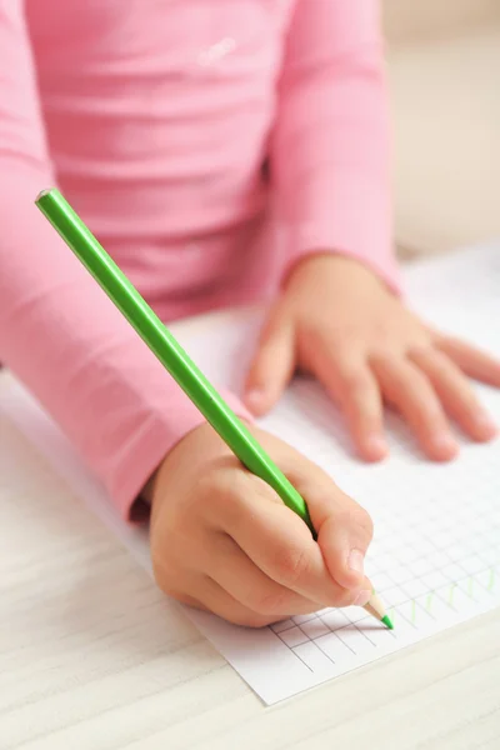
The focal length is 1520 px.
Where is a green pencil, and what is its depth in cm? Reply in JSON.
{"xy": [174, 358], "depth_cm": 42.7}
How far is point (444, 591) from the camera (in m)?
0.47
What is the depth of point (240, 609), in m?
0.45
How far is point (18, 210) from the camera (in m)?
0.57
